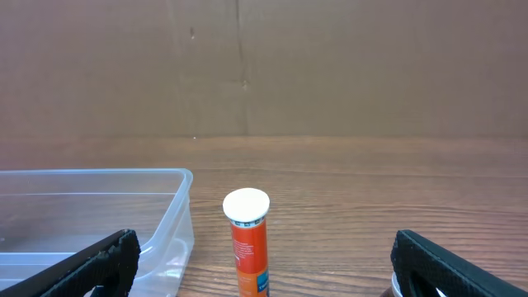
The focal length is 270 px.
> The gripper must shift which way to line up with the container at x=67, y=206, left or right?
Left, that's it.
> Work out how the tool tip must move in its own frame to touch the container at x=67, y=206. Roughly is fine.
Shift 11 in left, 6 in down and 9 in forward.
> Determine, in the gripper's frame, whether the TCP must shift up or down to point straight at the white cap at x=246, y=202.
In the gripper's own frame, the vertical direction toward the white cap at x=246, y=202 is down.
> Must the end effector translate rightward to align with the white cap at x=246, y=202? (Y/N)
N.
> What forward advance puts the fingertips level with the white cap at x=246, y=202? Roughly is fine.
4 in more.
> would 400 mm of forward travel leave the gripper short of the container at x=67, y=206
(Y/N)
N.
